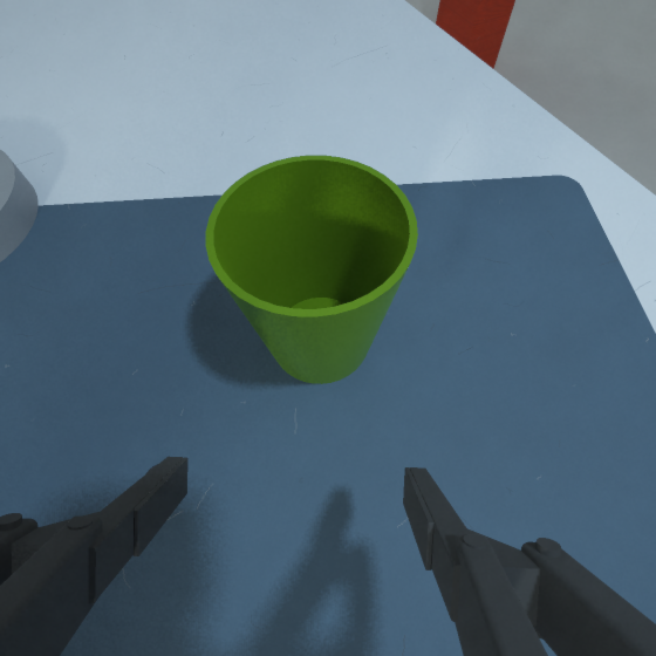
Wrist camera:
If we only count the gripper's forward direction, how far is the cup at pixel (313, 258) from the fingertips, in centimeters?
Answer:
Looks like 9.2cm.
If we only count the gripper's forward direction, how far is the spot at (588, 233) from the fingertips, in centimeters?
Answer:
Looks like 14.6cm.
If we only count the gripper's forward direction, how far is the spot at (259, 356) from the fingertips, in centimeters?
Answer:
Looks like 10.1cm.
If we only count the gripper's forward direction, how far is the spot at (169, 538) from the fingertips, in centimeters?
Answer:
Looks like 5.2cm.
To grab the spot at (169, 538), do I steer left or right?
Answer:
It's left for the spot at (169, 538).
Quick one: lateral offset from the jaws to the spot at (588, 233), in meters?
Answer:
About 0.177m to the right.
